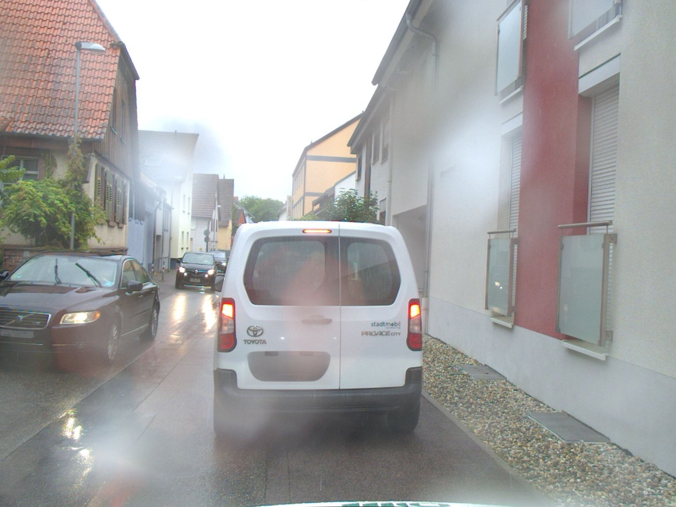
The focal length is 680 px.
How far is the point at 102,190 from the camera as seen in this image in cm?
2156

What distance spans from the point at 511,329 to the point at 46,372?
19.3 feet

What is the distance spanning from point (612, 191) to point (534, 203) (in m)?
1.68

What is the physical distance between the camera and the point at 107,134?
21.0m

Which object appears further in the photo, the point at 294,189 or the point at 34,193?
the point at 294,189

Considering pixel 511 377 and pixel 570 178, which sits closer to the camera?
pixel 570 178

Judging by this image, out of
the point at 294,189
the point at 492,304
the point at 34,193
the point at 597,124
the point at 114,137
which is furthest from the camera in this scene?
the point at 294,189

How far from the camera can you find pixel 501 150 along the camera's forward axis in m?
9.47

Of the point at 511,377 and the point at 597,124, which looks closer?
the point at 597,124

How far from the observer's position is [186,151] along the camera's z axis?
57070 mm

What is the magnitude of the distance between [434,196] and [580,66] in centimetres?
702

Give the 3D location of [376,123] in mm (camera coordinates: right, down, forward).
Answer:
(1368, -4411, 24163)

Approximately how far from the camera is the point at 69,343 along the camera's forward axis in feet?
28.6

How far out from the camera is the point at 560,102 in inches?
291

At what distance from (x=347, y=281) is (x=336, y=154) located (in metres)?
49.4

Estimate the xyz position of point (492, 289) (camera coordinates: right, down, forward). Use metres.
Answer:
(2.14, 0.48, 9.37)

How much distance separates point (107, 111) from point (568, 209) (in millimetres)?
15899

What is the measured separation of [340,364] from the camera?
5427 millimetres

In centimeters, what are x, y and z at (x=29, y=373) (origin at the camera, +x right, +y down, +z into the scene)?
(-381, 141, 856)

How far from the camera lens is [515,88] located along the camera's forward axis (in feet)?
30.7

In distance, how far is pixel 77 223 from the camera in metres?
18.0

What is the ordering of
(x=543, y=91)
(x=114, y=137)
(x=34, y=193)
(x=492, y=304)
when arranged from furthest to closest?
1. (x=114, y=137)
2. (x=34, y=193)
3. (x=492, y=304)
4. (x=543, y=91)

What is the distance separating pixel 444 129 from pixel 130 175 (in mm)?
17094
